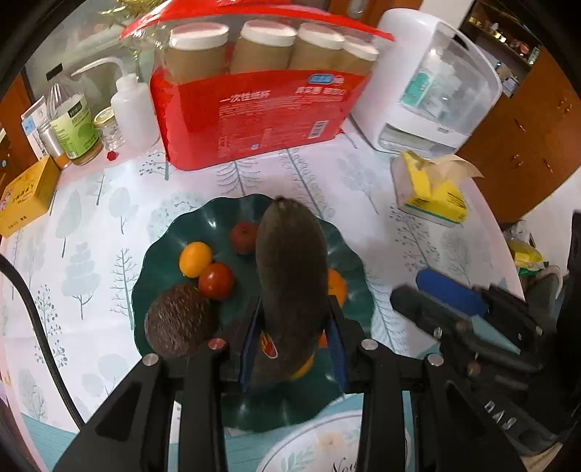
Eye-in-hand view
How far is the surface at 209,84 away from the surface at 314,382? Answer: 30.0 cm
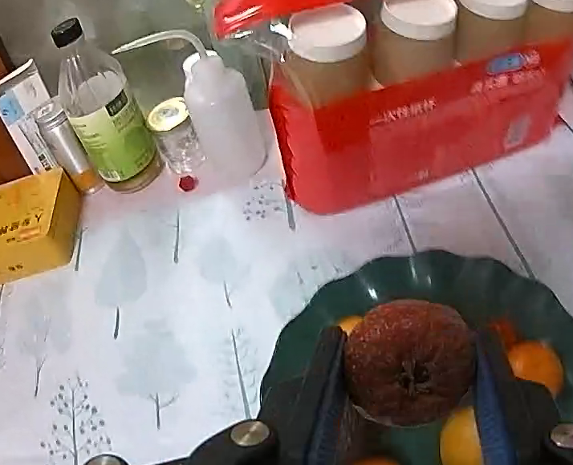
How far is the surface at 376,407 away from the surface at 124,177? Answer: 46.4 cm
